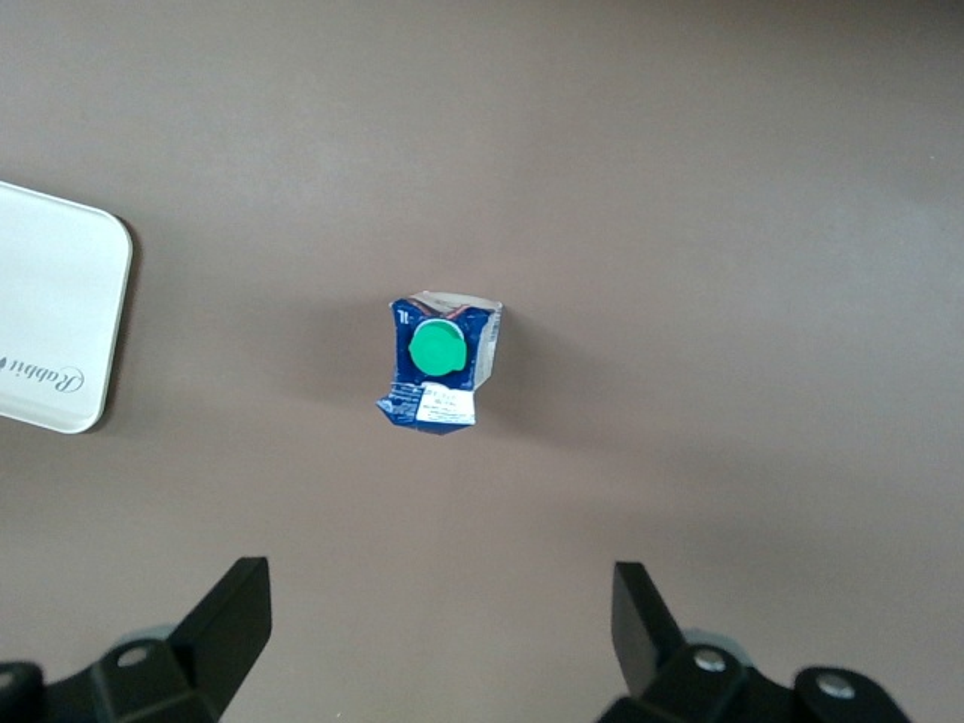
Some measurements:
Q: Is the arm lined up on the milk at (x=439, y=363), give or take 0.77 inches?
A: Nope.
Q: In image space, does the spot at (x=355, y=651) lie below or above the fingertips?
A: Below.
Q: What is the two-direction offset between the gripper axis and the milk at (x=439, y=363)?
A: Left by 0.6 inches, up by 1.5 inches.
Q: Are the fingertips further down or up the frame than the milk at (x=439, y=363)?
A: Down.
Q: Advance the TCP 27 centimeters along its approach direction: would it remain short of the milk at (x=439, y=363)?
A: Nope.
